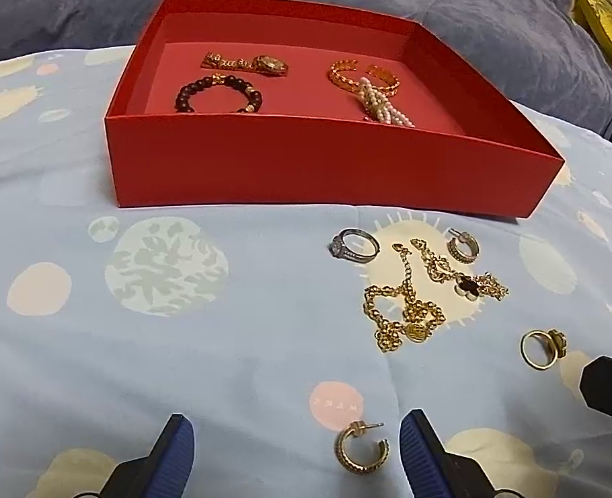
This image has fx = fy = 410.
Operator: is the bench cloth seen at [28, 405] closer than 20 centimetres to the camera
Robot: yes
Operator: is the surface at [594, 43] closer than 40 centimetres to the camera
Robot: no
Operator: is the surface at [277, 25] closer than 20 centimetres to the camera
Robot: no
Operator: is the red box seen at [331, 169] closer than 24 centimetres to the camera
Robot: yes
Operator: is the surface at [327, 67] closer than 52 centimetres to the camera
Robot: yes
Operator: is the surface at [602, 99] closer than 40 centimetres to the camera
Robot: no
